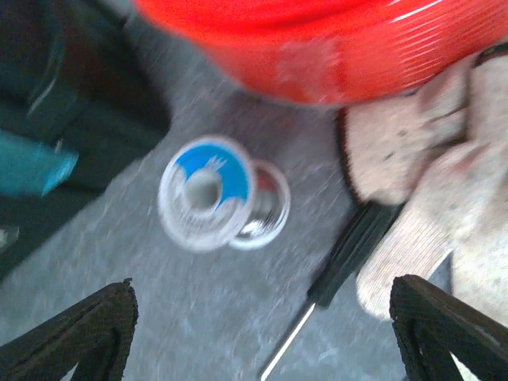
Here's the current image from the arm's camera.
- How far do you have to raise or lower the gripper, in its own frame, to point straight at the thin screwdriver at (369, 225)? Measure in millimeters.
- 27 mm down
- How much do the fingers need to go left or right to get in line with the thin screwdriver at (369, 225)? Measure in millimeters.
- 66 mm right
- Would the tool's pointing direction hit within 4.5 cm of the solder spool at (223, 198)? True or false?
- True
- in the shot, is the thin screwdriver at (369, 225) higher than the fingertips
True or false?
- True
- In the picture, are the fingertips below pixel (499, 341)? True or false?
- False
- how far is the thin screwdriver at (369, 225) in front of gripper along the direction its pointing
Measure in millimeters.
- 80 mm
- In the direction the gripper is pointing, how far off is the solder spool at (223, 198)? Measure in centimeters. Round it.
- 8 cm
